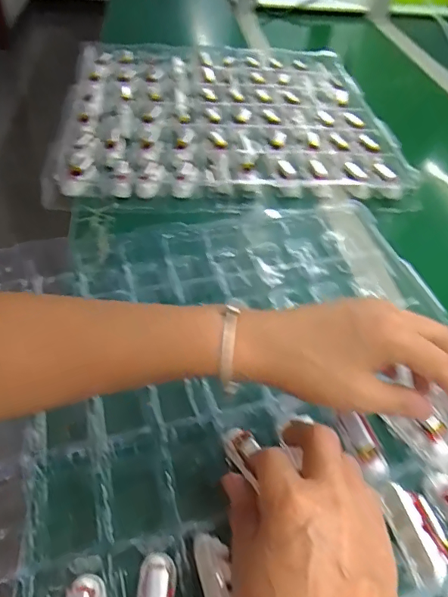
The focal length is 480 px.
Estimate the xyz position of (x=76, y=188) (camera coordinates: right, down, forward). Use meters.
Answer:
(-0.179, -0.133, 0.580)

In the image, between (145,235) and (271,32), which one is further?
(271,32)

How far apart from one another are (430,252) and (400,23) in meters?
0.766

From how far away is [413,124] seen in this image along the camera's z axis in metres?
1.242

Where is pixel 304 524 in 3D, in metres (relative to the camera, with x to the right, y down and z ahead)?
(0.038, 0.106, 0.224)

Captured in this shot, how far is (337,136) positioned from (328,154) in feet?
0.277

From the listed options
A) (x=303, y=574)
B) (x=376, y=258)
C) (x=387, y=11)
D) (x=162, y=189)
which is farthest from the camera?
(x=387, y=11)

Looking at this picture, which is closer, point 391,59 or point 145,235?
point 145,235

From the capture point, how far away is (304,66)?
0.880 meters

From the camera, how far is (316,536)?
0.222 metres

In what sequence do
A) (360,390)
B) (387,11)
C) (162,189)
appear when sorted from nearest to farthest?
(360,390), (162,189), (387,11)

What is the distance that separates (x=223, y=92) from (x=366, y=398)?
0.614 meters

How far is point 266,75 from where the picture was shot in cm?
77.7

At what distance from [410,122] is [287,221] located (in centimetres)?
89.5

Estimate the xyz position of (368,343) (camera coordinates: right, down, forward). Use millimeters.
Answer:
(83, 26, 276)

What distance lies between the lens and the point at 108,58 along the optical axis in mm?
814

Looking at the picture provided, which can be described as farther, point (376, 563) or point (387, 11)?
point (387, 11)

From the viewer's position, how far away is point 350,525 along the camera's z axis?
23.2 cm

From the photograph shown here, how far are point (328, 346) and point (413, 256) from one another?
0.547 meters

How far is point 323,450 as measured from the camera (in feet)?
0.864

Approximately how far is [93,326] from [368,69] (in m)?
1.285

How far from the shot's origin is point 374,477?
33.9cm

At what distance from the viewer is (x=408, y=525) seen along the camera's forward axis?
0.314 metres
